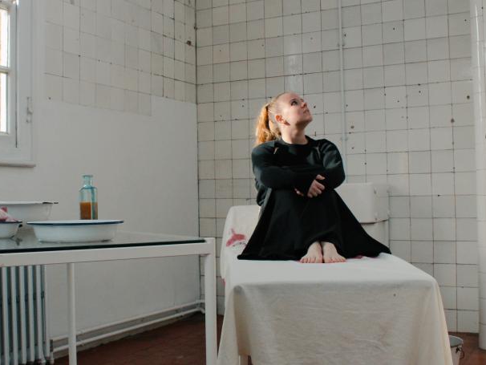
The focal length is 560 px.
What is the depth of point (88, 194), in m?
2.143
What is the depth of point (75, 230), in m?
1.528
